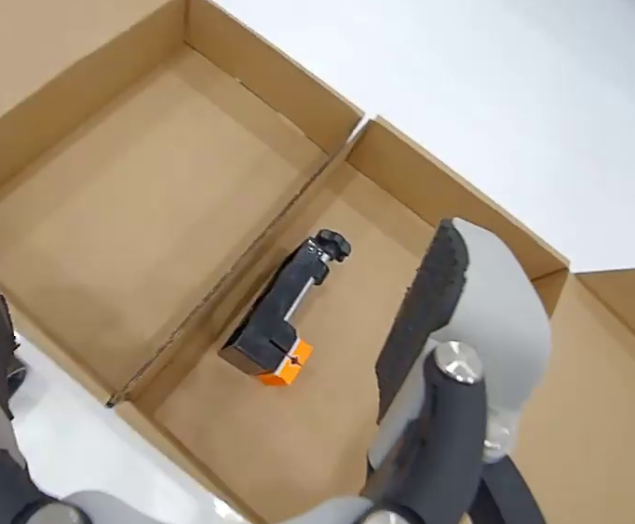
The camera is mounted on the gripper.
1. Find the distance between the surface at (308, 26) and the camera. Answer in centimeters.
The surface at (308, 26) sits about 137.7cm away.
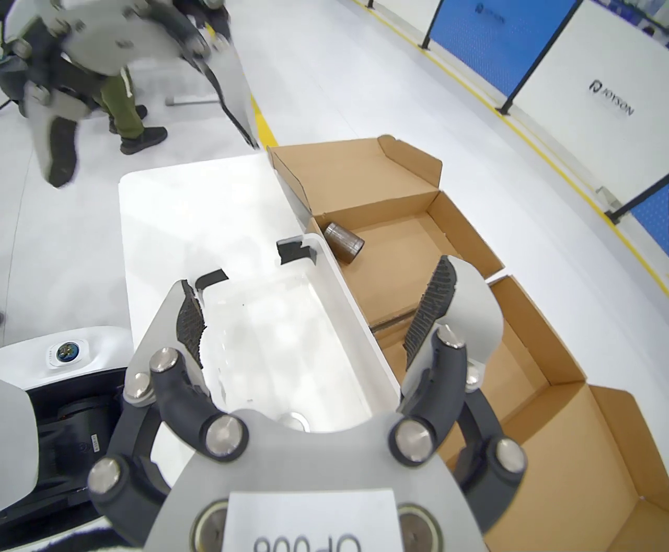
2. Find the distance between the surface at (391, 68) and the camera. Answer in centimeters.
The surface at (391, 68) sits about 245.8cm away.
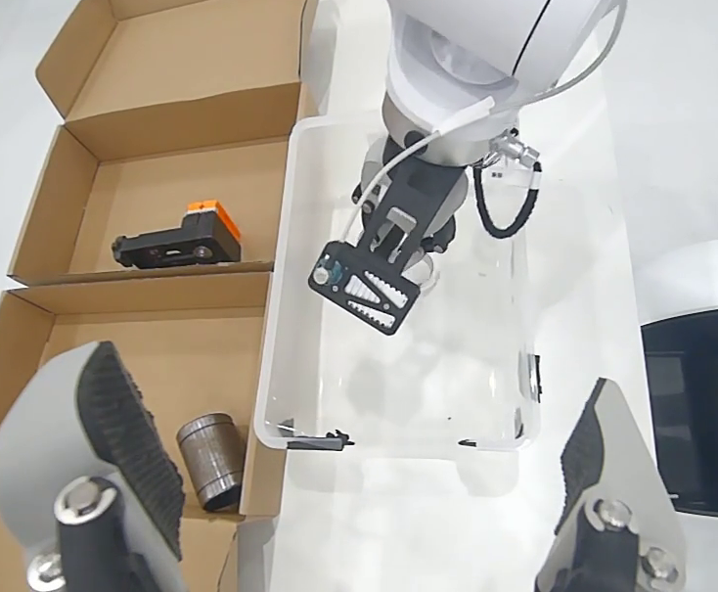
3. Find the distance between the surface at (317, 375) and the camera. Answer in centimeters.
The surface at (317, 375) sits about 43.5cm away.
